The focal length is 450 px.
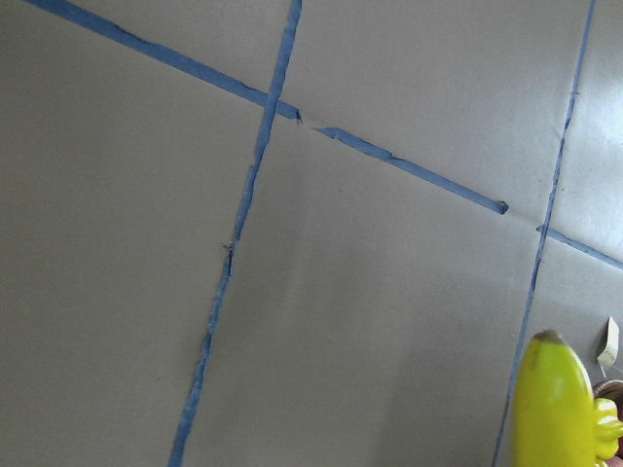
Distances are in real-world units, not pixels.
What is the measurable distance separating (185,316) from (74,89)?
0.509ft

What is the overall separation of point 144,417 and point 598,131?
640 millimetres

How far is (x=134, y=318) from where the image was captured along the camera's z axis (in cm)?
28.8

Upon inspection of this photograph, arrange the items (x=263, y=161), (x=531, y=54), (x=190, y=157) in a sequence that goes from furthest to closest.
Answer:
1. (x=531, y=54)
2. (x=263, y=161)
3. (x=190, y=157)

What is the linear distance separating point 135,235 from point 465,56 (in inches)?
13.92

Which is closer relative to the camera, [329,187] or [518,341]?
[329,187]

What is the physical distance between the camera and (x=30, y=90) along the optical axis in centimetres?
24.7

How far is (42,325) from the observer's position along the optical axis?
0.850 feet

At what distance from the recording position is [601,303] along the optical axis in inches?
25.64

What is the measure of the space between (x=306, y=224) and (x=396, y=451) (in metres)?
0.246

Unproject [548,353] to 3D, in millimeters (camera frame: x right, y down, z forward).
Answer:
(147, 73, 281)

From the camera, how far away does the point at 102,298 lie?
0.906 ft

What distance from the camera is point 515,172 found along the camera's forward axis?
19.96 inches

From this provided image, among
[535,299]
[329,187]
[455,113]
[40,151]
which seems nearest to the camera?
[40,151]

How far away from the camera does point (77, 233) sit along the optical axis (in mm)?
266

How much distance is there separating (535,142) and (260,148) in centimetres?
35.9

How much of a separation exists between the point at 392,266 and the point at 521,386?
0.153 m

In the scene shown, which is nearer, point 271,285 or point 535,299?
point 271,285

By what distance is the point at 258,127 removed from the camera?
0.326 m

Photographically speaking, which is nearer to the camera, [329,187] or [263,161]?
[263,161]

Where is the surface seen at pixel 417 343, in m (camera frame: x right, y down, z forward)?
(0.102, 0.105, 0.439)

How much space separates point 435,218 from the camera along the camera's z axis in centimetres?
43.8

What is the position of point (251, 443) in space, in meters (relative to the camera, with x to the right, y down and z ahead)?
(-0.046, 0.157, 0.343)
